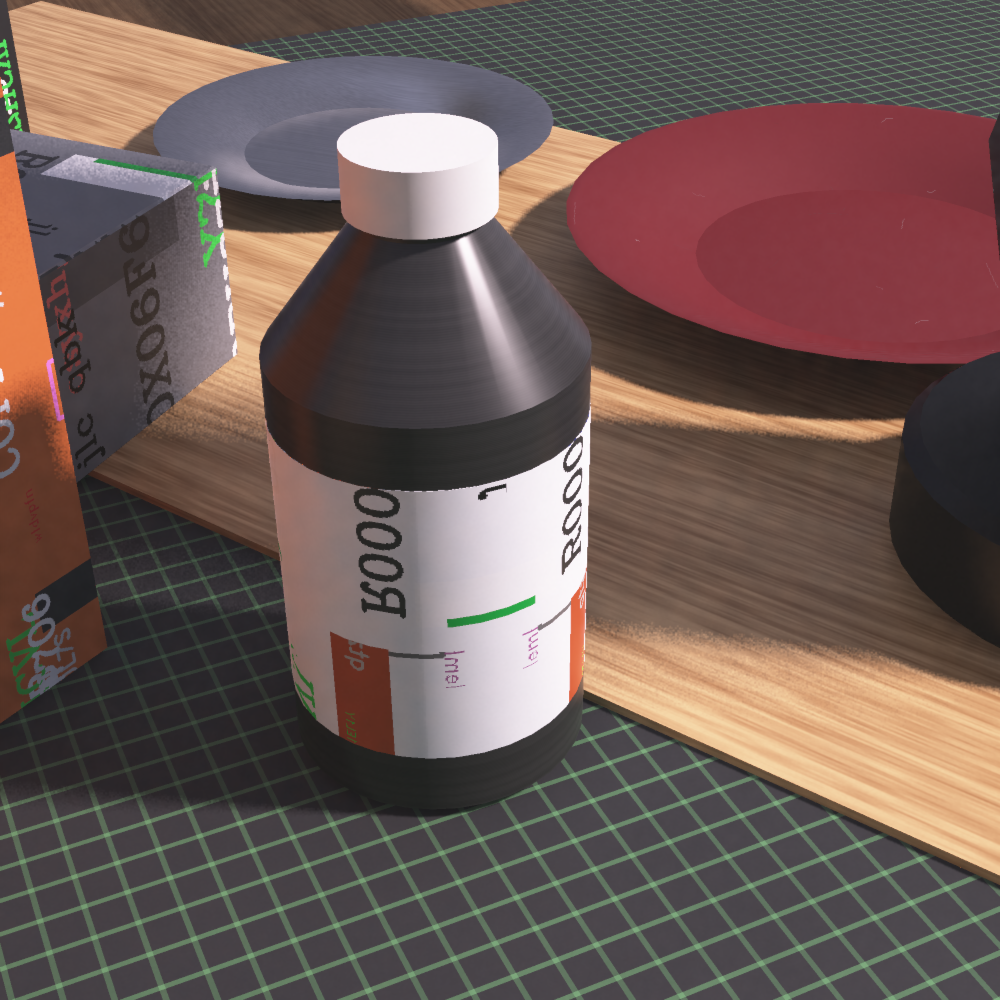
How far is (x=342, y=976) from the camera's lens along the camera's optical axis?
314 millimetres

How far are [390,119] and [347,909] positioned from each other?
15.9 cm

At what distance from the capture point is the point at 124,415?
0.470m

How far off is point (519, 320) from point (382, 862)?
0.120 meters

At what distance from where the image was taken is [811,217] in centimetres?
59.6

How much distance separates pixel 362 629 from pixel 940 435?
16.9 centimetres

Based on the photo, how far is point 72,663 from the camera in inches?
15.35

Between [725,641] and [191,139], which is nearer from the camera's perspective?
[725,641]

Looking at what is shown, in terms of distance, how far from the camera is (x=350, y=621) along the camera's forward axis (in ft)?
1.065

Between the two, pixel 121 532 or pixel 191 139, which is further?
pixel 191 139

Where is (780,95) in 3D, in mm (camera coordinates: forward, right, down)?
(724, 127, -183)

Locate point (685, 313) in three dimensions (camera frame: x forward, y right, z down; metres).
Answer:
(0.494, 0.057, -0.057)

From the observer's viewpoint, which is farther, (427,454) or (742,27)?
(742,27)

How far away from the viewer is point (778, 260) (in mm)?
566

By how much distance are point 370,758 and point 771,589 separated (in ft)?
0.406

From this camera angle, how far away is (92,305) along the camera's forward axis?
445 mm

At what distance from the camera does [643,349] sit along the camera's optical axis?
52.1 centimetres
